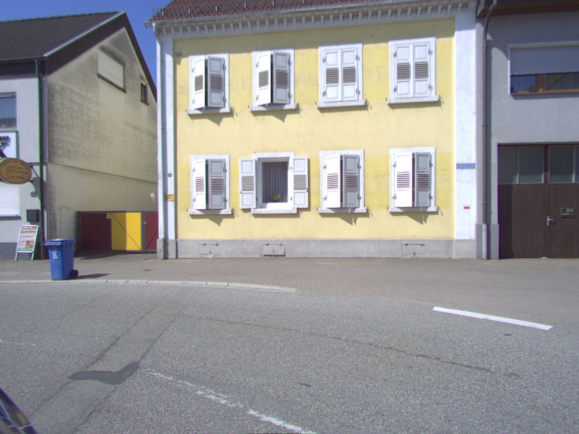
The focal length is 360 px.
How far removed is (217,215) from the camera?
1114 cm

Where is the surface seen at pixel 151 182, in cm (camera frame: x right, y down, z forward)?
(-725, -178, 1878)

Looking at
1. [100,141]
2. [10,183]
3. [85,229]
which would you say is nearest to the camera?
[10,183]

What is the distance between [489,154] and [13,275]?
13389 mm

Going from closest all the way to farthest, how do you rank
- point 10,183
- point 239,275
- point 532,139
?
point 239,275, point 532,139, point 10,183

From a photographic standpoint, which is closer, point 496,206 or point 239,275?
point 239,275

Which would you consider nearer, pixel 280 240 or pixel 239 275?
pixel 239 275

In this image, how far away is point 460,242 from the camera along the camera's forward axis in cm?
1031

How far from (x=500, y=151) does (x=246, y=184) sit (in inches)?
288

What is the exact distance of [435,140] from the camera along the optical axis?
10470 mm

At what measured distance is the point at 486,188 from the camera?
9.99 m

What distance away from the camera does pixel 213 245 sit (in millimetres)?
11193

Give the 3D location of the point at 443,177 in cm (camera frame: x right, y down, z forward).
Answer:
(442, -109, 1043)

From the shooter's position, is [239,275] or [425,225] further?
[425,225]

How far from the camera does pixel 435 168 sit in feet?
34.2

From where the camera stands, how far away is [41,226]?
11794 mm

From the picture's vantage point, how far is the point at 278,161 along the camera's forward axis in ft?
36.7

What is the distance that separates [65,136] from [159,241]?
200 inches

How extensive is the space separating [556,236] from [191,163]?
35.5 ft

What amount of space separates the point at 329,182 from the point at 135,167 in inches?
428

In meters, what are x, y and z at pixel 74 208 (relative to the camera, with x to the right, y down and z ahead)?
(-7.87, -0.29, 13.03)

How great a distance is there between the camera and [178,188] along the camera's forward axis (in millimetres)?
11385

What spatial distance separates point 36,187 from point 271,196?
7886 mm
